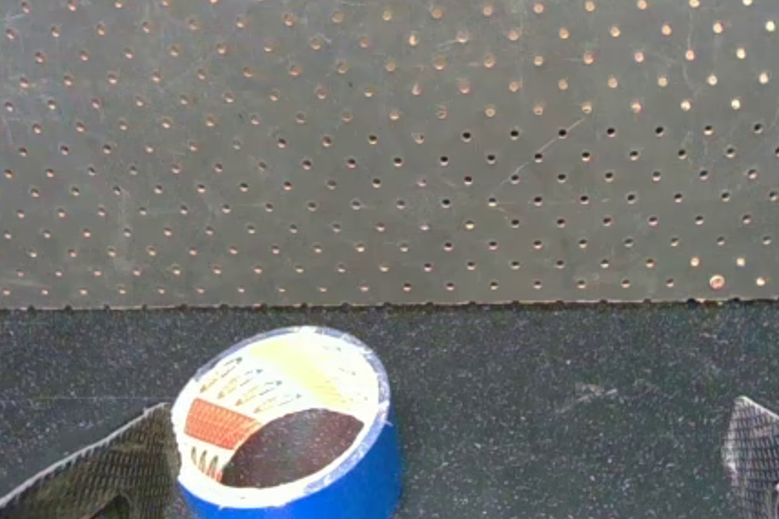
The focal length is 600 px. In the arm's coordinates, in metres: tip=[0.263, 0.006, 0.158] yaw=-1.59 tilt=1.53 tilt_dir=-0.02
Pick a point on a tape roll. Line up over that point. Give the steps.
Tape roll: pixel (263, 463)
Going straight down, the gripper lands: below the picture
Gap right in the picture ≈ -0.096 m
Gap up in the picture ≈ 0.108 m
Picture right, in the arm's axes = (cos(yaw), sin(yaw)) = (cos(-1.59), sin(-1.59)) = (-0.019, -1.000)
Picture up, in the arm's axes = (-sin(yaw), cos(yaw)) = (1.000, -0.019)
Move = gap right * picture right + gap up * picture up = -0.096 * (-0.019, -1.000) + 0.108 * (1.000, -0.019) = (0.110, 0.094) m
Goal = tip + move = (0.263, 0.006) + (0.110, 0.094) = (0.373, 0.100) m
Length of the move = sqrt(0.110^2 + 0.094^2) = 0.145 m
Lined up to begin with (within 0.02 m)? 0.145 >= 0.02, so no
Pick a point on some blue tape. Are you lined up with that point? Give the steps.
Blue tape: pixel (335, 518)
Going straight down, the gripper lands: below the picture
Gap right in the picture ≈ -0.049 m
Gap up in the picture ≈ 0.061 m
Picture right, in the arm's axes = (cos(yaw), sin(yaw)) = (cos(-1.59), sin(-1.59)) = (-0.019, -1.000)
Picture up, in the arm's axes = (-sin(yaw), cos(yaw)) = (1.000, -0.019)
Move = gap right * picture right + gap up * picture up = -0.049 * (-0.019, -1.000) + 0.061 * (1.000, -0.019) = (0.062, 0.048) m
Goal = tip + move = (0.263, 0.006) + (0.062, 0.048) = (0.325, 0.054) m
Length of the move = sqrt(0.062^2 + 0.048^2) = 0.078 m
Lined up (within 0.02 m)? 0.078 >= 0.02, so no
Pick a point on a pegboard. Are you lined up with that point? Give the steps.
Pegboard: pixel (546, 95)
Going straight down, the gripper lands: below the picture
Gap right in the picture ≈ 0.045 m
Gap up in the picture ≈ 0.234 m
Picture right, in the arm's axes = (cos(yaw), sin(yaw)) = (cos(-1.59), sin(-1.59)) = (-0.019, -1.000)
Picture up, in the arm's axes = (-sin(yaw), cos(yaw)) = (1.000, -0.019)
Move = gap right * picture right + gap up * picture up = 0.045 * (-0.019, -1.000) + 0.234 * (1.000, -0.019) = (0.233, -0.049) m
Goal = tip + move = (0.263, 0.006) + (0.233, -0.049) = (0.496, -0.043) m
Length of the move = sqrt(0.233^2 + (-0.049)^2) = 0.238 m
Lined up (within 0.02 m)? 0.238 >= 0.02, so no
